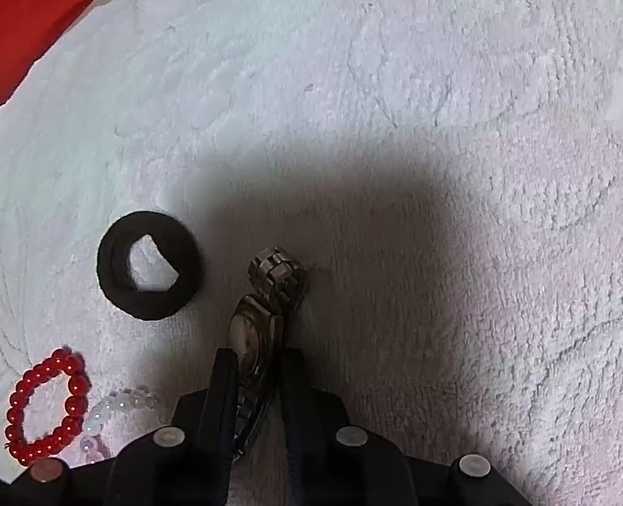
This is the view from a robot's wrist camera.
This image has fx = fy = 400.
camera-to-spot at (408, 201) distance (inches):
4.5
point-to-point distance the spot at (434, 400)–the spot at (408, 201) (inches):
2.2
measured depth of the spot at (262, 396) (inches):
4.4
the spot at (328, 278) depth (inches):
4.7
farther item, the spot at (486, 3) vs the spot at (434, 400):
spot at (486, 3)
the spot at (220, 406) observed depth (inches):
3.4
